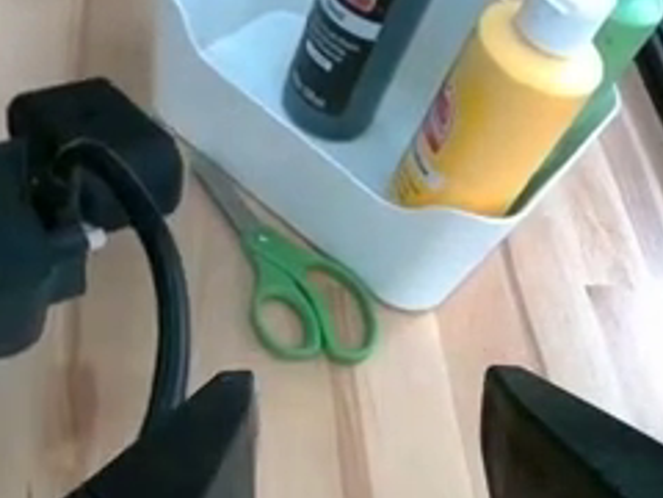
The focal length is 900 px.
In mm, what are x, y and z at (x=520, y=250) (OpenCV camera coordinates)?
(97, 1, 466)

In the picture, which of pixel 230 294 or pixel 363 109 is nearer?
pixel 230 294

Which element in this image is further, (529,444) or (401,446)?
(401,446)

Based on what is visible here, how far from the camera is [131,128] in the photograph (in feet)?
0.903

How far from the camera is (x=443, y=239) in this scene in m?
0.370

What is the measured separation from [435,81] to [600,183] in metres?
0.117

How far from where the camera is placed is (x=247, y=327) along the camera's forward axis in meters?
0.386

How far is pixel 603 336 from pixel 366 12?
19.5cm

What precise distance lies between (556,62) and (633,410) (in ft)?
0.627

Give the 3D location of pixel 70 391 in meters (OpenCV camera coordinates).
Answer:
(-0.101, 0.055, 0.344)

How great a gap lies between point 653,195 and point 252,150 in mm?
251

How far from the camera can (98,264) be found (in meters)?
0.381

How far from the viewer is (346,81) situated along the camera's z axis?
0.428m

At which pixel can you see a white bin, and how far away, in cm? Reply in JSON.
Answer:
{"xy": [250, 37], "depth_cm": 48.7}

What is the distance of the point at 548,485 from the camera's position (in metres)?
0.092

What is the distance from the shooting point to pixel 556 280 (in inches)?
18.11

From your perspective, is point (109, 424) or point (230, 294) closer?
point (109, 424)

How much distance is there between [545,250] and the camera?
1.547ft
